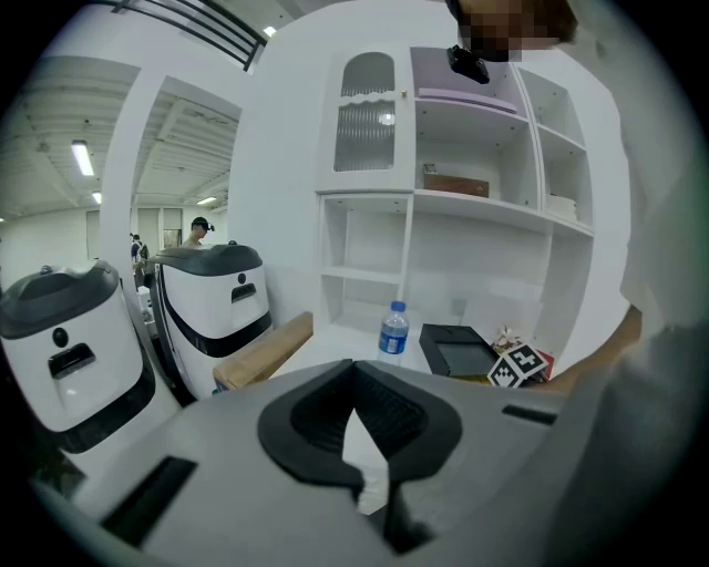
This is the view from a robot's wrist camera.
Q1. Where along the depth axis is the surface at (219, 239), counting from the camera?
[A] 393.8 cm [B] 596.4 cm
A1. [A] 393.8 cm

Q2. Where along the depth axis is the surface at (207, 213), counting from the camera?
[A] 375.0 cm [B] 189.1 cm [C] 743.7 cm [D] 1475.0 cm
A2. [A] 375.0 cm

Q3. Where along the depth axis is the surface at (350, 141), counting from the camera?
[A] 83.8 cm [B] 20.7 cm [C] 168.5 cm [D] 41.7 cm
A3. [D] 41.7 cm

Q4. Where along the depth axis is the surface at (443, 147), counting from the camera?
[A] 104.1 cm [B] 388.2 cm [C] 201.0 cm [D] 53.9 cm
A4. [D] 53.9 cm

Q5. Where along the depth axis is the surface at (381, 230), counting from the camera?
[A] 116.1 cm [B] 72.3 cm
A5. [B] 72.3 cm

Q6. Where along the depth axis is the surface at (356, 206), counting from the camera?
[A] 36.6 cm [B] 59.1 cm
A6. [B] 59.1 cm

